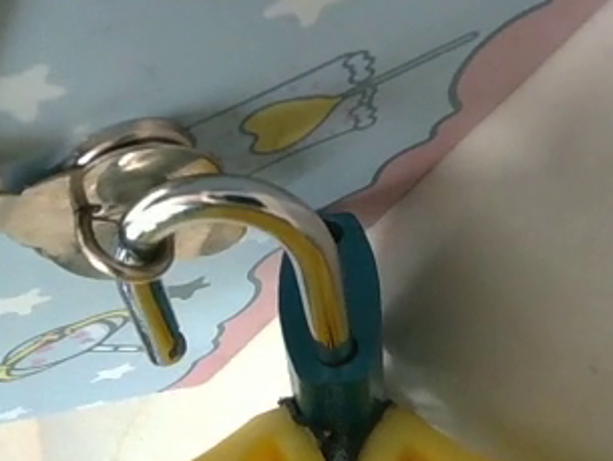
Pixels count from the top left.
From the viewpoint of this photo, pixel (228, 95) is 74 mm away.
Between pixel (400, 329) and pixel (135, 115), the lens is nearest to pixel (135, 115).
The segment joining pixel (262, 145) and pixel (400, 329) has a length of 37 mm.
